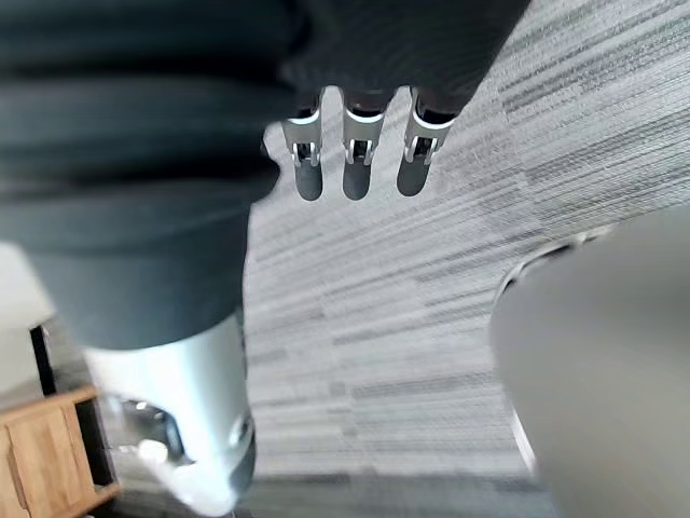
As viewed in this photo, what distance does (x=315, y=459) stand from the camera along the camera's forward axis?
76.6cm

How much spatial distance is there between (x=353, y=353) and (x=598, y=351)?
1.772ft

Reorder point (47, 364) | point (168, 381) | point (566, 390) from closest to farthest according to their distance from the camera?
point (168, 381) < point (566, 390) < point (47, 364)

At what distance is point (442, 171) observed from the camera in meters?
0.601

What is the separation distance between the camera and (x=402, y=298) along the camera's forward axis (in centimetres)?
65.4

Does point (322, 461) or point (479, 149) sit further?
point (322, 461)

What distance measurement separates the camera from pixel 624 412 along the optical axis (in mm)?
190

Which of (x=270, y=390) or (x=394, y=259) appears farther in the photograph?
(x=270, y=390)

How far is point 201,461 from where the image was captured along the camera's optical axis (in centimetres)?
7.7

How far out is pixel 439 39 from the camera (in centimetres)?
6.2

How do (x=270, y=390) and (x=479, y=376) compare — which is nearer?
(x=479, y=376)

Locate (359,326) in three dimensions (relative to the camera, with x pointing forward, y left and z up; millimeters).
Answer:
(702, -50, -119)

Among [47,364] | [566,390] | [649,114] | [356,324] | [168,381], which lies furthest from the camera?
[47,364]

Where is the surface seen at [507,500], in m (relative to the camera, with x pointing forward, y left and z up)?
(0.575, -0.303, -0.406)

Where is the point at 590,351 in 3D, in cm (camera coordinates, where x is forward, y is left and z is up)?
(20.7, -16.2, -5.1)

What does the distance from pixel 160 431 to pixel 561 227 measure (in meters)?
0.611

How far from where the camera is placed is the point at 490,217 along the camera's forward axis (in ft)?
1.869

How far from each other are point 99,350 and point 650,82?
2.283 ft

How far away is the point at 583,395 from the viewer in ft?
0.664

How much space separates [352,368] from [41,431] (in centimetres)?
109.5

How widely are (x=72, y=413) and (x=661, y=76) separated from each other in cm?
172.8

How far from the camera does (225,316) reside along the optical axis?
72 millimetres

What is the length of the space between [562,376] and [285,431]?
0.732 meters
